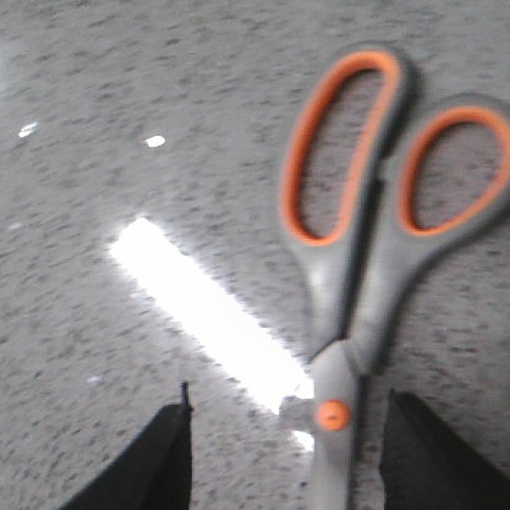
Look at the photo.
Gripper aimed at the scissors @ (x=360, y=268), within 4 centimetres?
yep
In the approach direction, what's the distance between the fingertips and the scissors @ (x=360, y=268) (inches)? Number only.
3
